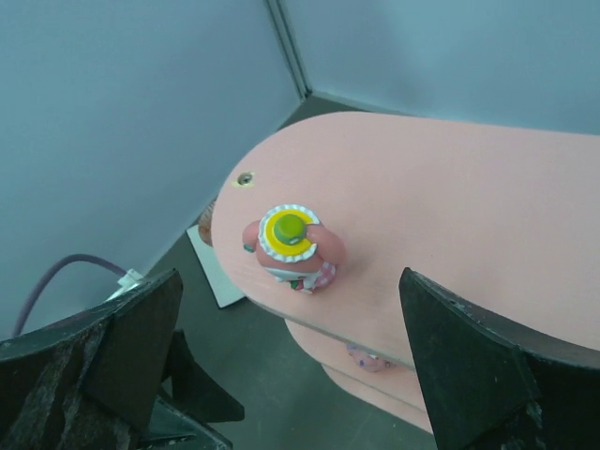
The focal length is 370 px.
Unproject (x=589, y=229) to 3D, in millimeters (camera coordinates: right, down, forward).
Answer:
(161, 1, 201)

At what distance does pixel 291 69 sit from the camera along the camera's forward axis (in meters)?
0.901

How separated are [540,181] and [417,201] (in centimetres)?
7.4

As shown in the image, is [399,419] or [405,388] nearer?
[405,388]

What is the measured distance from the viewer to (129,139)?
67.5 centimetres

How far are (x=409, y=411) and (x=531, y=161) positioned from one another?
1.187 feet

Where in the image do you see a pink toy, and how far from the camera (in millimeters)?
(292, 246), 184 millimeters

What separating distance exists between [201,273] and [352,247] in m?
0.538

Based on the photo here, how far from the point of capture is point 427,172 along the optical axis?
0.831 ft

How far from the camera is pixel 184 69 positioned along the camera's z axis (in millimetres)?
698

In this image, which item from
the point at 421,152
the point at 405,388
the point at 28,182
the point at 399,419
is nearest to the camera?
the point at 421,152

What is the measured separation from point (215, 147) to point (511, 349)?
81.3cm

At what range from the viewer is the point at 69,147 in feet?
1.982

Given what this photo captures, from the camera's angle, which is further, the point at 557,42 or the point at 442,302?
the point at 557,42

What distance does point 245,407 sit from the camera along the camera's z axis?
0.558 metres

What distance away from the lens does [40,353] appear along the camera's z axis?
0.068 m

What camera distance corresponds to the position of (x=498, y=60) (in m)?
0.598

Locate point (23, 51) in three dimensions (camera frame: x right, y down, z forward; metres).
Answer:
(-0.389, -0.249, 0.512)
